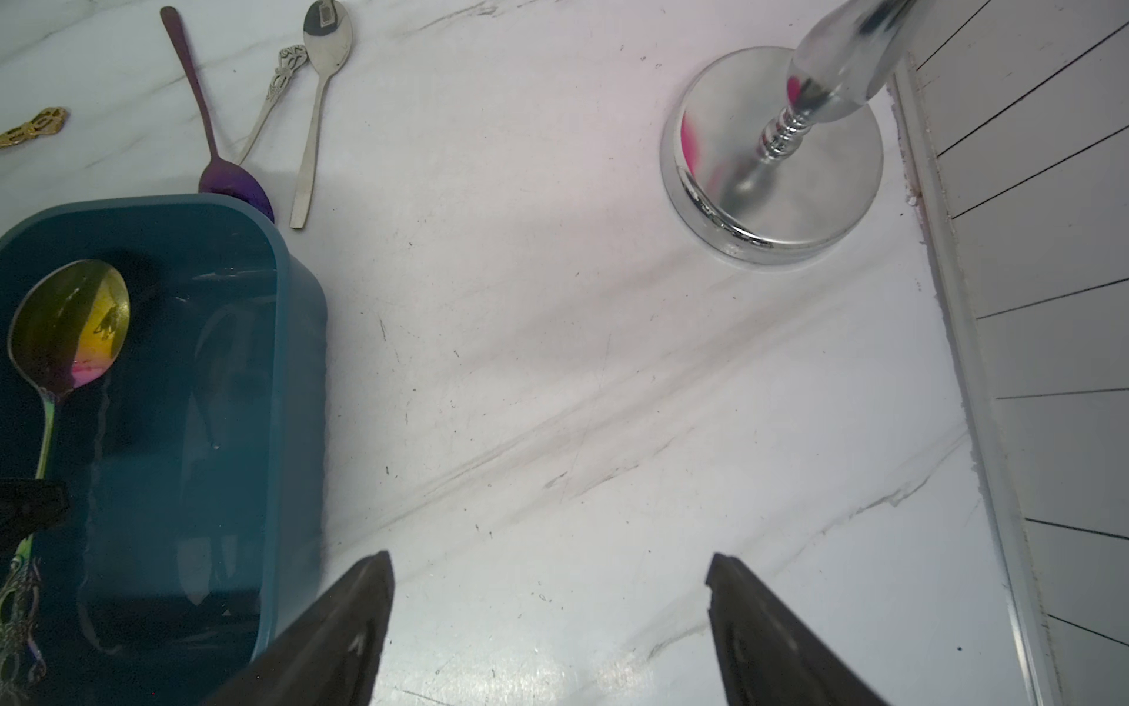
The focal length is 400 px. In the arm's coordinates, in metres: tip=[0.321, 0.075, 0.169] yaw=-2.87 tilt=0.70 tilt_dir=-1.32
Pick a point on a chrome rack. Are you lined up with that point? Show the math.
Chrome rack: pixel (768, 160)
Spot straight below the gripper: (544, 503)
Offset right in the picture ≈ 0.150 m
Offset up in the picture ≈ 0.210 m
Picture right, in the arm's axes = (cos(yaw), sin(yaw)) = (cos(-2.87), sin(-2.87)) = (-0.963, -0.268)
Picture up, in the arm's axes = (-sin(yaw), cos(yaw)) = (0.268, -0.963)
Move = offset right × picture right + offset up × picture up = 0.150 × (-0.963, -0.268) + 0.210 × (0.268, -0.963) = (-0.088, -0.242) m
New position = tip + move = (0.321, 0.075) + (-0.088, -0.242) = (0.233, -0.167) m
Length of the move = √((-0.088)² + (-0.242)²) = 0.258 m
Lined up (within 0.02 m)? 0.258 ≥ 0.02, so no
